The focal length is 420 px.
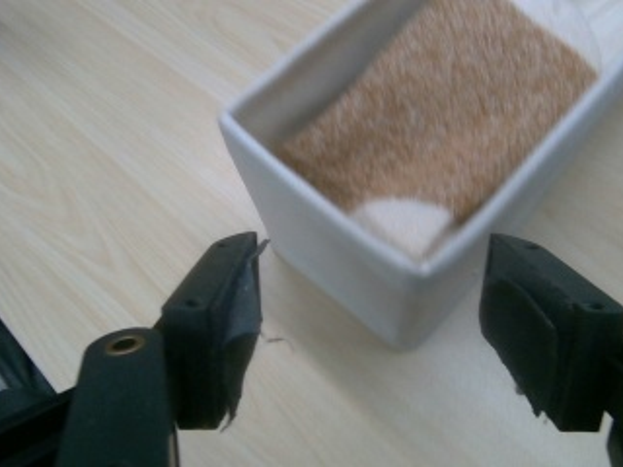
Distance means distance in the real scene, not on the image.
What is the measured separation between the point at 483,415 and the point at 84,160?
294 mm

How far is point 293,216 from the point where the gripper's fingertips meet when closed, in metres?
0.069

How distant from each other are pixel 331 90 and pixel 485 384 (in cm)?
16.3

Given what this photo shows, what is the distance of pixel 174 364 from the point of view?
71 mm

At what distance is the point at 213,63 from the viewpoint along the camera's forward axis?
326 millimetres

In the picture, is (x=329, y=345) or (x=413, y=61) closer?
(x=413, y=61)

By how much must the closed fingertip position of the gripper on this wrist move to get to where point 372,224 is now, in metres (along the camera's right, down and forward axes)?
(0.010, -0.010, 0.053)

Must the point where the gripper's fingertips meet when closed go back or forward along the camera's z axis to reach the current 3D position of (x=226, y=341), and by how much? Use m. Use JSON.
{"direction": "back", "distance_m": 0.037}

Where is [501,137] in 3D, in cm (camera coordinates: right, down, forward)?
(8.4, -4.2, 18.2)

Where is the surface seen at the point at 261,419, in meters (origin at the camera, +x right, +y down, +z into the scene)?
(-0.025, 0.093, 0.212)

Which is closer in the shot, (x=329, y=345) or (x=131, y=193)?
(x=329, y=345)

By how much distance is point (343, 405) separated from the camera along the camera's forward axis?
0.211 m

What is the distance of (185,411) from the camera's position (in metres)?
0.072

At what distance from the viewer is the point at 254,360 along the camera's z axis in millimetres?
225

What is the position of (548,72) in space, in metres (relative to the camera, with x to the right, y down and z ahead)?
(0.112, -0.076, 0.194)

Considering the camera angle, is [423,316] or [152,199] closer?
[423,316]

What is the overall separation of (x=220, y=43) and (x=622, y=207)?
302 millimetres

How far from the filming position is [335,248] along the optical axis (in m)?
0.162

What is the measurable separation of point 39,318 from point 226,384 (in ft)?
0.753

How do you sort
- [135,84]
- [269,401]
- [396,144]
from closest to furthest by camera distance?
[396,144]
[269,401]
[135,84]

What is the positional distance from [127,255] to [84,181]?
0.069 m

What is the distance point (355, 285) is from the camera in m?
0.181

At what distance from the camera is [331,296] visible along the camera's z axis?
0.231m

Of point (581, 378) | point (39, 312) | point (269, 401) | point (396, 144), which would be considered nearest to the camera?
point (581, 378)

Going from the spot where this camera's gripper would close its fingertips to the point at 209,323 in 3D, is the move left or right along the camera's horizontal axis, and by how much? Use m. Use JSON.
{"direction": "left", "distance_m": 0.031}

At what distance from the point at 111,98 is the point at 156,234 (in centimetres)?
12.8

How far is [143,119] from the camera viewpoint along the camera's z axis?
30.9 cm
